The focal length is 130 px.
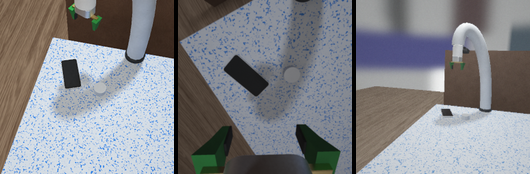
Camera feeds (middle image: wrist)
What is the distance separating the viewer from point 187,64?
3.913 feet

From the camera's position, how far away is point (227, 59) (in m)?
0.40

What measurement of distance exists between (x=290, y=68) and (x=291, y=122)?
22.6 cm

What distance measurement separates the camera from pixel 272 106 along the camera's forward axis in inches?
18.51

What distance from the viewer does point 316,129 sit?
1.694 feet

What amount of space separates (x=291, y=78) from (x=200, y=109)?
127.5 cm

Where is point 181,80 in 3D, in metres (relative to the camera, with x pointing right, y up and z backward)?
(-0.836, 0.065, -1.247)

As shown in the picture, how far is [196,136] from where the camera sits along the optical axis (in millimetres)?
1501

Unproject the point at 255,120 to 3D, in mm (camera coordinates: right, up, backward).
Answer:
(-36, -128, -490)

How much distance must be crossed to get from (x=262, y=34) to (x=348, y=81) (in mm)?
333

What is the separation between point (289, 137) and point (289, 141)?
0.02 m

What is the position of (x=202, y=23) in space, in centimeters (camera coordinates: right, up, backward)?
(-53.2, 54.3, -107.4)

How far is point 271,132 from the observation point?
51.3 centimetres

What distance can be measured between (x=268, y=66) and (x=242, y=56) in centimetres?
8.8

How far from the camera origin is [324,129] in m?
0.52

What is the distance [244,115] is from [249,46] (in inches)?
9.88

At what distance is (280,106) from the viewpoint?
47.1cm

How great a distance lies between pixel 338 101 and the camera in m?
0.47
